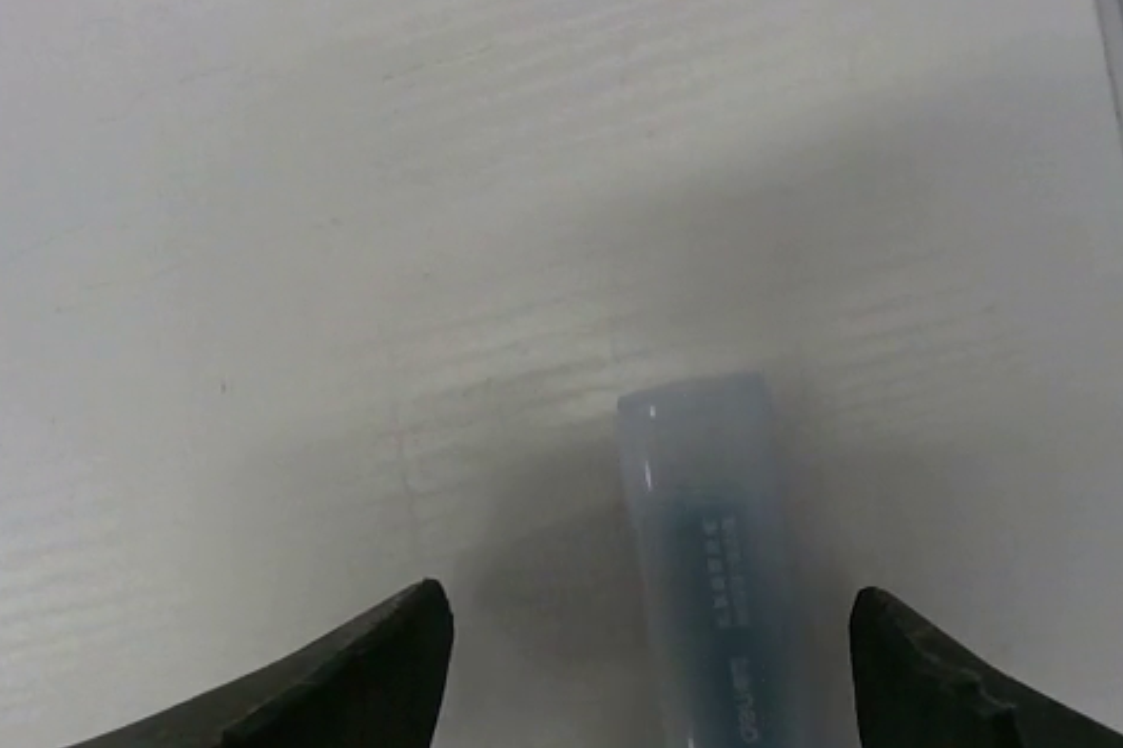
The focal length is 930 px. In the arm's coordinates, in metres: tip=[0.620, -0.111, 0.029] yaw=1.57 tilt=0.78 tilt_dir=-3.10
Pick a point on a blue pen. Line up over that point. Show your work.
Blue pen: at (718, 613)
Spot straight below the gripper: (647, 609)
Offset right in the image ≈ 0.011 m
Offset up in the image ≈ 0.001 m
Image right, in the arm's axes = (cos(yaw), sin(yaw)) = (cos(1.57), sin(1.57)) = (0.001, 1.000)
Image up, in the arm's axes = (-sin(yaw), cos(yaw)) = (-1.000, 0.001)
Move = offset right × image right + offset up × image up = 0.011 × (0.001, 1.000) + 0.001 × (-1.000, 0.001) = (-0.001, 0.011) m
New position = tip + move = (0.620, -0.111) + (-0.001, 0.011) = (0.619, -0.100) m
Distance to move = √((-0.001)² + 0.011²) = 0.011 m
Lined up before the move (within 0.02 m)? 0.011 < 0.02, so yes
